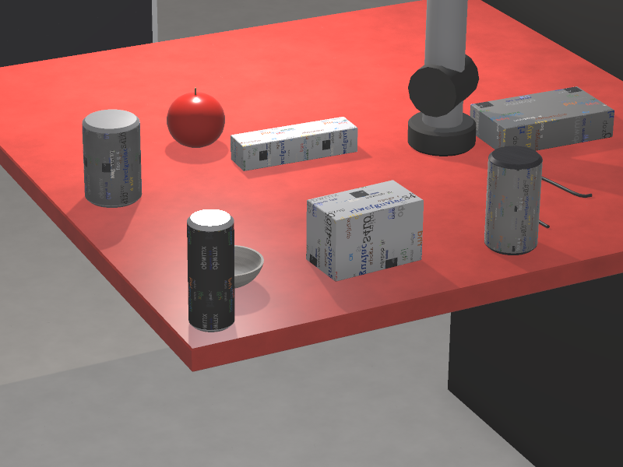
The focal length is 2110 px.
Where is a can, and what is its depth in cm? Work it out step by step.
Pixel: (211, 270)
Opposite edges: (210, 209), (211, 331)
Apparent size = sqrt((211 - 210)^2 + (331 - 209)^2) = 122 px
Physical size: about 14.0 cm
Depth = focal length * physical size / apparent size = 2110 * 14.0 / 122 = 242.1 cm
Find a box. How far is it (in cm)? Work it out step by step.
Pixel: (293, 143)
Opposite edges: (230, 154), (356, 133)
Apparent size = sqrt((356 - 230)^2 + (154 - 133)^2) = 128 px
Physical size: about 17.6 cm
Depth = focal length * physical size / apparent size = 2110 * 17.6 / 128 = 290.1 cm
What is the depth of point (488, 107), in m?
2.93
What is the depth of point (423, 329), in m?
4.05
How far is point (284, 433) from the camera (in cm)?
368.7
